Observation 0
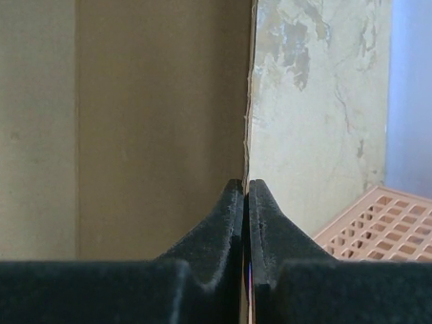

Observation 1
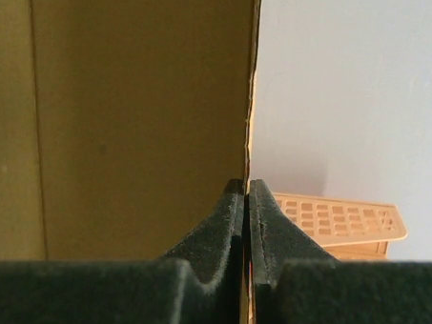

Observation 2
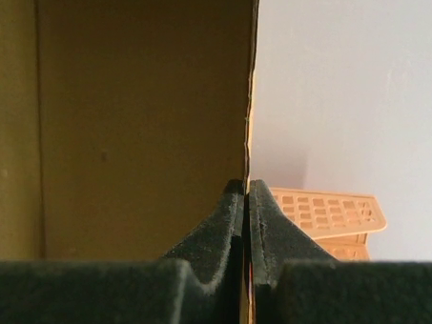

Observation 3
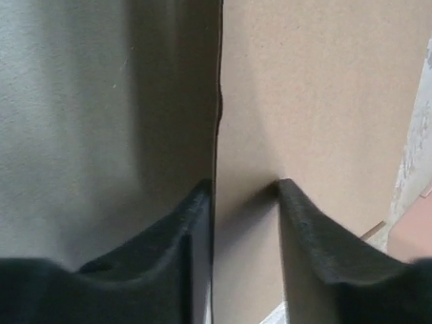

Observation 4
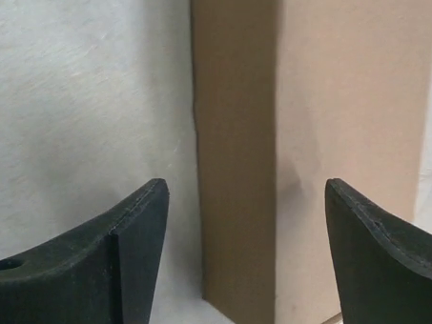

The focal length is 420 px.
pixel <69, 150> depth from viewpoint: 6.3 inches
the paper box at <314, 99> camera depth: 5.8 inches
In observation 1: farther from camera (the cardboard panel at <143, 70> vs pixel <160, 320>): the cardboard panel at <143, 70>
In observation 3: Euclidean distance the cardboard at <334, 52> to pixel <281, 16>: 1.4 inches
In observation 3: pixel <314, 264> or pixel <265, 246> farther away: pixel <265, 246>
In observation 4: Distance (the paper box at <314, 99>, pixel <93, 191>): 3.7 inches
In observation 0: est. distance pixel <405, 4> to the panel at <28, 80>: 17.5 inches
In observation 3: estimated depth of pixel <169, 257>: 3.2 inches
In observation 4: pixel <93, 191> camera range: 6.7 inches
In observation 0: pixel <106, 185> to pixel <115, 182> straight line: 0.3 inches
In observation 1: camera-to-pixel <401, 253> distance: 26.2 inches
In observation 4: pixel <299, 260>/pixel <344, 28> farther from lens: pixel <299, 260>
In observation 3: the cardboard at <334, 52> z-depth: 6.0 inches
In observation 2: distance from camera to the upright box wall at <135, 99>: 6.9 inches
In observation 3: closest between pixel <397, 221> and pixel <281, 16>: pixel <281, 16>
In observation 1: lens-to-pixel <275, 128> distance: 24.5 inches
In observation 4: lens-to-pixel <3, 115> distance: 5.7 inches
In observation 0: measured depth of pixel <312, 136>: 15.8 inches
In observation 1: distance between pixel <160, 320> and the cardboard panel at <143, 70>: 5.8 inches
